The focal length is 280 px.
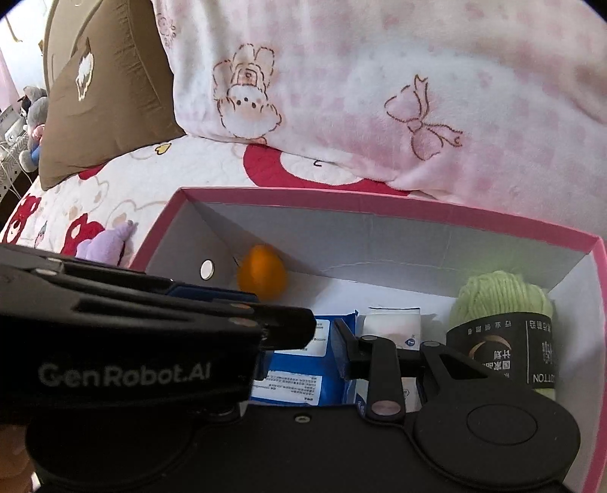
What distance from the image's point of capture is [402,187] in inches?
10.16

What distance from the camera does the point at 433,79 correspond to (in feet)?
0.561

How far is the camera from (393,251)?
0.175 m

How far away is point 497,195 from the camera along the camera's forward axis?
0.184 meters

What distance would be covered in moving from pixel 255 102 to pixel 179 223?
0.619ft

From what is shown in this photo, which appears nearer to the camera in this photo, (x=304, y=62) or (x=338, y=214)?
(x=338, y=214)

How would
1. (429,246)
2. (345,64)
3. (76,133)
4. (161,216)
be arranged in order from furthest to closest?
1. (76,133)
2. (345,64)
3. (161,216)
4. (429,246)

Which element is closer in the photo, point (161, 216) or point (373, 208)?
point (373, 208)

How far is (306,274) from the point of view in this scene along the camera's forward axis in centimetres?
25.0

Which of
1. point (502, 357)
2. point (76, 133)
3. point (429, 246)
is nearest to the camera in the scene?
point (502, 357)

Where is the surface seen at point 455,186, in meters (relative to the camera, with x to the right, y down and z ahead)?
(0.132, -0.065, 0.211)

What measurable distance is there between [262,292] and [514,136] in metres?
0.238

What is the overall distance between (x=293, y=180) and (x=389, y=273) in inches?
6.37

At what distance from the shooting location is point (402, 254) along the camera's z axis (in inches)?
6.82

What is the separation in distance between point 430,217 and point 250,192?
0.104 metres

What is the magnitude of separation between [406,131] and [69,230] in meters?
0.587

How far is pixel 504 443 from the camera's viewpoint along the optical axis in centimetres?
3.7

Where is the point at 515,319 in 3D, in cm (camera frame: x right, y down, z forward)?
(11.4, 3.0, 11.7)

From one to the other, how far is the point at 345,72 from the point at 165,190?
0.287 metres

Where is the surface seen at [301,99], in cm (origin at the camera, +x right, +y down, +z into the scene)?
(0.0, -16.9, 25.8)

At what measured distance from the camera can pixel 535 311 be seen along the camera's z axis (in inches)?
4.52

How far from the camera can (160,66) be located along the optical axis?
342mm

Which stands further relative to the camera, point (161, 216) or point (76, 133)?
point (76, 133)
